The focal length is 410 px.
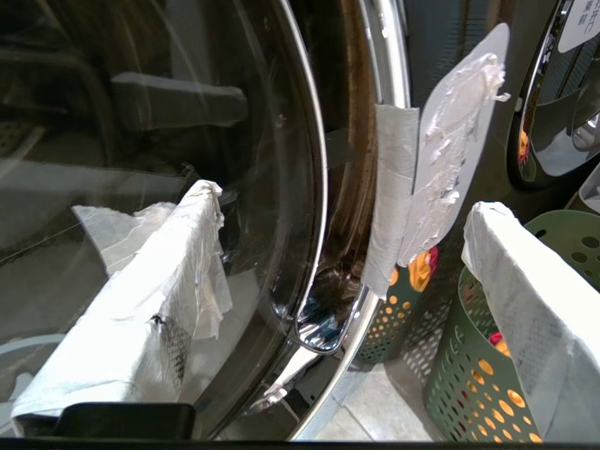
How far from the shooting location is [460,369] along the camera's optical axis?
0.447 meters

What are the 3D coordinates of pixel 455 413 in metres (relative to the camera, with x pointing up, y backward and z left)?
(-0.236, -0.499, -0.195)

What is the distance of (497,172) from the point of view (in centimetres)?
45.3

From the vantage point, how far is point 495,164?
0.440m

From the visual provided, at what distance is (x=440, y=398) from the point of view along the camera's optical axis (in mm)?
522

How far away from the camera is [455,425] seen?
0.510 m

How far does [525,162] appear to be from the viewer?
483 mm

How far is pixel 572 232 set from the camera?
53.2cm

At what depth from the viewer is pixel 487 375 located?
40.9 centimetres

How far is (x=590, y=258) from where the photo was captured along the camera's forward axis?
1.729 ft
